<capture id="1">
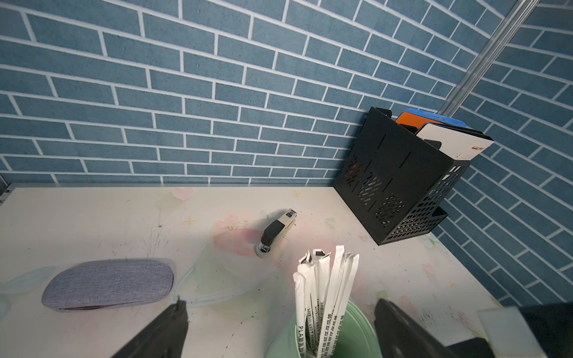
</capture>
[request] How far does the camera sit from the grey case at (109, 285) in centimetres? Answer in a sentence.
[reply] Looking through the camera, the grey case at (109, 285) is about 30.8 cm away.
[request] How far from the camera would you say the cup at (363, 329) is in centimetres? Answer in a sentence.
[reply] In this image, the depth of the cup at (363, 329) is roughly 23.3 cm.
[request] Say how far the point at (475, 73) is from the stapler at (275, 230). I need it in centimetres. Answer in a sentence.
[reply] The distance separating the point at (475, 73) and the stapler at (275, 230) is roughly 73.9 cm.
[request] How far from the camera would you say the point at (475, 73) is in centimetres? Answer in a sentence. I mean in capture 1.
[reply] The range from the camera to the point at (475, 73) is 60.0 cm.
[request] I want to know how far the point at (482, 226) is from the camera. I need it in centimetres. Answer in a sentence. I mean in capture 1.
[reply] From where the picture was taken, the point at (482, 226) is about 61.1 cm away.
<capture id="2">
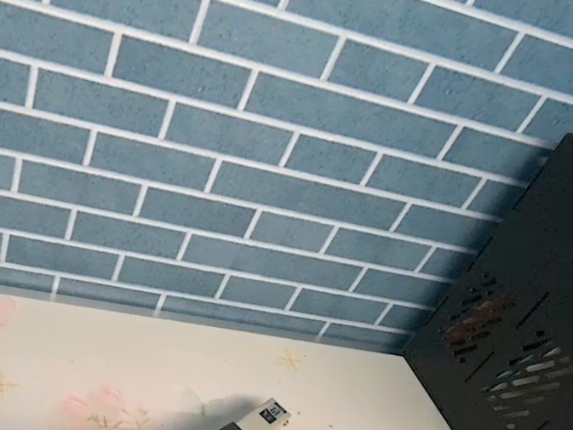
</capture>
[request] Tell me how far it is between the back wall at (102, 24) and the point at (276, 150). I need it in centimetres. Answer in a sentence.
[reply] Going straight from the back wall at (102, 24) to the point at (276, 150) covers 20.0 cm.
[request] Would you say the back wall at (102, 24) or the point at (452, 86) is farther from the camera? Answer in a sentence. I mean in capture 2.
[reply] When the back wall at (102, 24) and the point at (452, 86) are compared by camera distance, the farther is the point at (452, 86).
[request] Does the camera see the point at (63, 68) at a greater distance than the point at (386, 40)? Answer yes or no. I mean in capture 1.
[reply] No
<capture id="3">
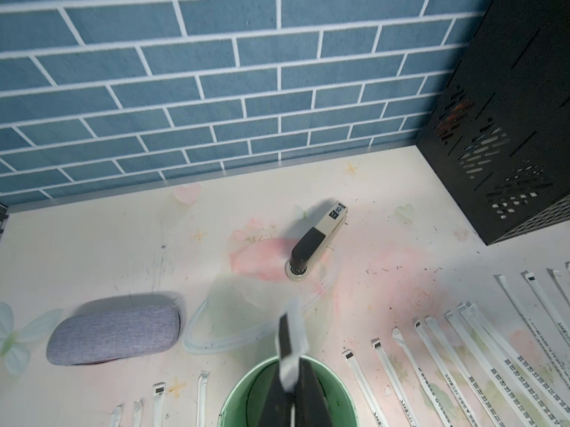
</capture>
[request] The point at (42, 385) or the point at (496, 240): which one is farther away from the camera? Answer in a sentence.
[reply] Looking at the point at (42, 385) and the point at (496, 240), the one further back is the point at (496, 240).
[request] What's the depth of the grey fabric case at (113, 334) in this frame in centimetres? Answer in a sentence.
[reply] The grey fabric case at (113, 334) appears at a camera distance of 30.9 cm.
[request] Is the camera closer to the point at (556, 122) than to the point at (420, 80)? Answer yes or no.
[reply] Yes
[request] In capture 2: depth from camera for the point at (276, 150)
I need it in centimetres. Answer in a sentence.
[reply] Along the camera's viewing axis, the point at (276, 150) is 58.4 cm out.
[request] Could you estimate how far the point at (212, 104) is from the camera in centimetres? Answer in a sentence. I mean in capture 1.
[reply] From the lens, the point at (212, 104) is about 45.3 cm away.
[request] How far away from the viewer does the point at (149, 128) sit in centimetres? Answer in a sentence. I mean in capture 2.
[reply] The point at (149, 128) has a depth from the camera of 52.5 cm.
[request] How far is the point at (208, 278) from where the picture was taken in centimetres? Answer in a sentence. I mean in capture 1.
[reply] The camera is separated from the point at (208, 278) by 38.3 cm.
